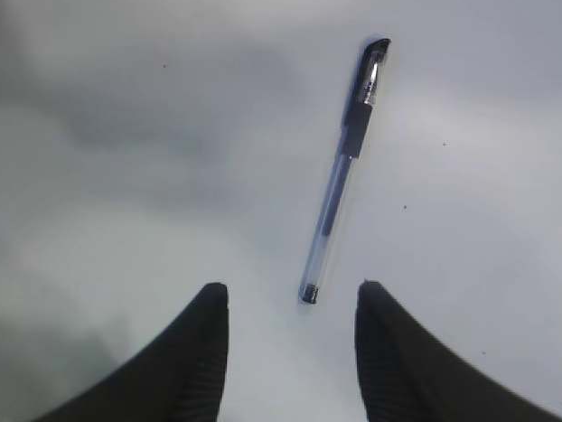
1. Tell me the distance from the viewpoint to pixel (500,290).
25.0 cm
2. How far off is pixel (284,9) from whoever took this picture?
25.2 cm
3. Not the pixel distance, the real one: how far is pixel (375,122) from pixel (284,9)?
8.3 cm
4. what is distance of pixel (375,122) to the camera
25.0 cm
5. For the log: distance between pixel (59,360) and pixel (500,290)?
24.3 cm
